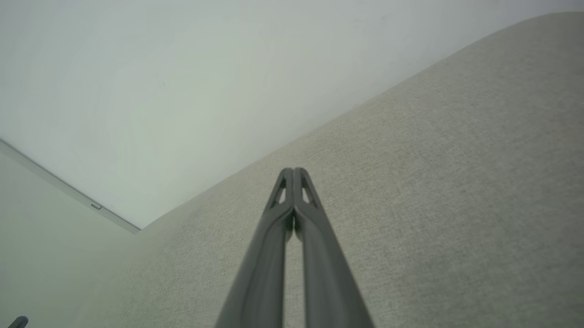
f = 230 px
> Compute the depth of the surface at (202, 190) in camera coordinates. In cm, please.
82.4
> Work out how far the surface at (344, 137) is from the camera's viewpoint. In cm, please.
33.7
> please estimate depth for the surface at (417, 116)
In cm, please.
27.7
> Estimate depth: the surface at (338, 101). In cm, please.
59.6
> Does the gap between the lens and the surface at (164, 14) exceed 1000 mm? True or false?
False
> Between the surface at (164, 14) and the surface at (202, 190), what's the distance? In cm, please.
55.2
